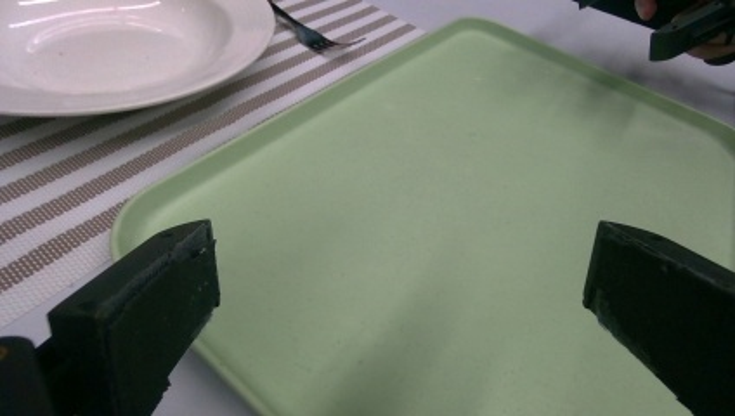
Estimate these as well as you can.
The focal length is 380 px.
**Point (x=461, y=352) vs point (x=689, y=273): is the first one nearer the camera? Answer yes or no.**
no

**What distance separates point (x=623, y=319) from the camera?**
Roughly 79 mm.

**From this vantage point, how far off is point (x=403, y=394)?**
That's 148 mm.

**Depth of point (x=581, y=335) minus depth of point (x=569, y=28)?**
Estimated -249 mm.

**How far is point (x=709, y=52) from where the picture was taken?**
Somewhere near 307 mm.

